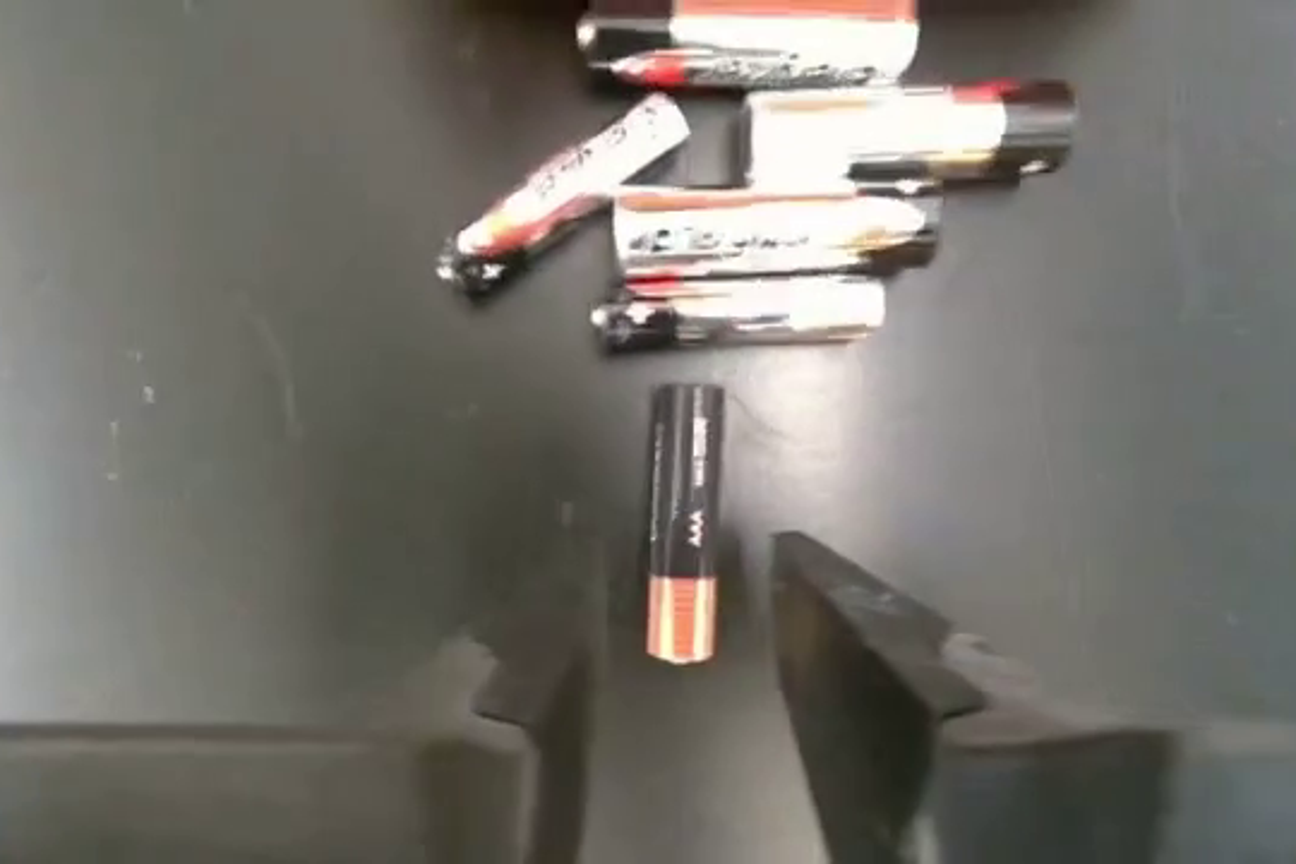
[request] Quick question, how long is the dark battery located at x=685, y=404?
1: 4.2 cm
2: 2.1 cm
3: 16.5 cm
4: 8.3 cm
[reply] 1: 4.2 cm
[request] how far away is the dark battery located at x=685, y=404 from the camera in this shot
1: 6.7 cm
2: 11.7 cm
3: 3.9 cm
4: 20.3 cm
[reply] 2: 11.7 cm
[request] Does a 3 cm opening suffice to grasp the dark battery located at x=685, y=404 across its width?
1: No
2: Yes
[reply] 2: Yes
